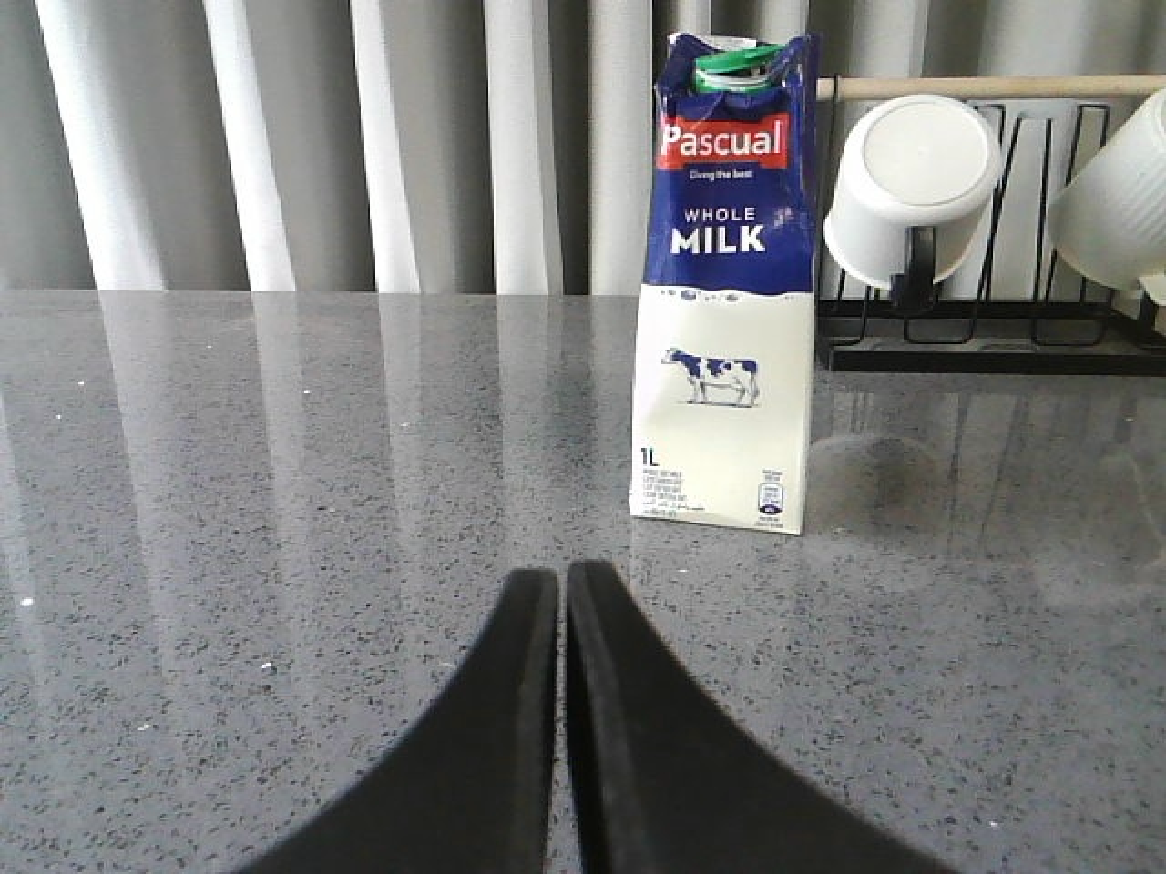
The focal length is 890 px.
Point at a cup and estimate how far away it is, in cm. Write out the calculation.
Location: (920, 164)
Edge pixels: (872, 284), (947, 98)
Span in pixels = √((947 - 872)² + (284 - 98)²) = 201 px
True span ≈ 11.7 cm
Distance from the camera = focal length · true span / span in pixels = 890 · 11.7 / 201 = 51.8 cm
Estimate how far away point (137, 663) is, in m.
0.313
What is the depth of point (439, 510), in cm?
41.2
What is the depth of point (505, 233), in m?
0.786
